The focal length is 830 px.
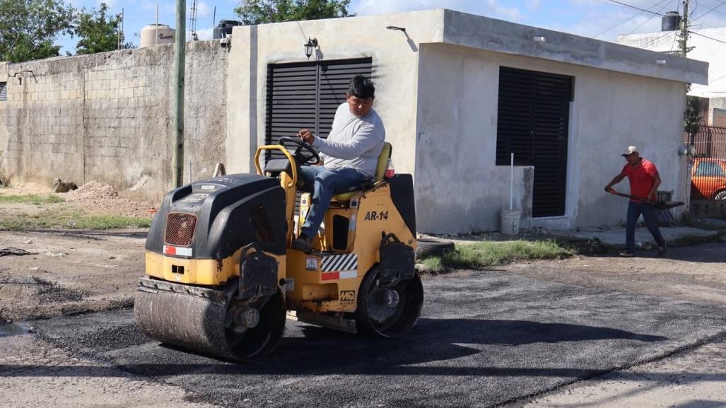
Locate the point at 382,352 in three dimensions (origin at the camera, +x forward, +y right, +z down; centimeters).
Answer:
(666, 15, 119)

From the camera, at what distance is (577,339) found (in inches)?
287

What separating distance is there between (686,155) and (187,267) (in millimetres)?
15876

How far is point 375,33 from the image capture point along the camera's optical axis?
13891 mm

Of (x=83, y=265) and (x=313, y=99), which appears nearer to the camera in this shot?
(x=83, y=265)

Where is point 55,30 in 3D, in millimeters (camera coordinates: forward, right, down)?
(35906, -13295, -7488)

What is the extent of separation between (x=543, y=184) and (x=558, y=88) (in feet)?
6.12

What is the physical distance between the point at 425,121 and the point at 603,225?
18.7 feet

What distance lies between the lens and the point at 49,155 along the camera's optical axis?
70.3 feet

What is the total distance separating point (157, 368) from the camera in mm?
5934

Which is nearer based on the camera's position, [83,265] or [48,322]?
[48,322]

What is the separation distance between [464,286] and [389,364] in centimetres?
383

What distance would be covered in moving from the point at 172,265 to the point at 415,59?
8.18 m

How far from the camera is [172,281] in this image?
5984mm

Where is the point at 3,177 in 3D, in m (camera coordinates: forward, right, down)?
(23.31, -10.08, -0.75)

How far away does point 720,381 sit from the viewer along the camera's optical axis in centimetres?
616

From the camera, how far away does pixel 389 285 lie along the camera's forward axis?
7.14 metres

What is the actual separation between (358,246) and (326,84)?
332 inches

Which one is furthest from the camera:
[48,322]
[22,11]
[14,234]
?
[22,11]

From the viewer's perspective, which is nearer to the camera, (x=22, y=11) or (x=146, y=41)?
(x=146, y=41)

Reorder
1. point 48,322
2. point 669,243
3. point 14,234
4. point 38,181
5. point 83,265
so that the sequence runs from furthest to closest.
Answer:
point 38,181
point 669,243
point 14,234
point 83,265
point 48,322

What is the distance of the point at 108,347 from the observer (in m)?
6.50

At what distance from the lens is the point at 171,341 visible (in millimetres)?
6059
